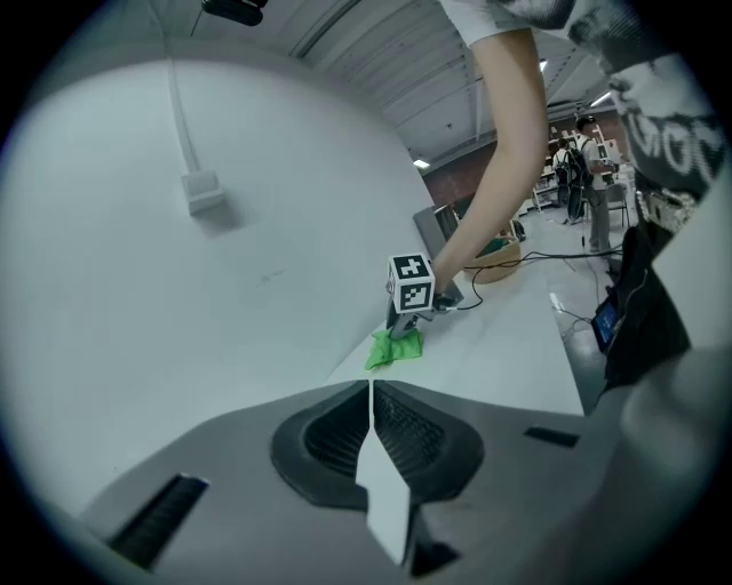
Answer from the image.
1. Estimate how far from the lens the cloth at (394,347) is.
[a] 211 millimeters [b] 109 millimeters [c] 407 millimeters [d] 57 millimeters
c
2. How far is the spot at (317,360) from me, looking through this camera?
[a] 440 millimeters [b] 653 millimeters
a
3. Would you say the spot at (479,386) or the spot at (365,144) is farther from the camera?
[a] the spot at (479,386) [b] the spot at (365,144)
b
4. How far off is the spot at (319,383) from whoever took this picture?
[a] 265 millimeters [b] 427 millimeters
b
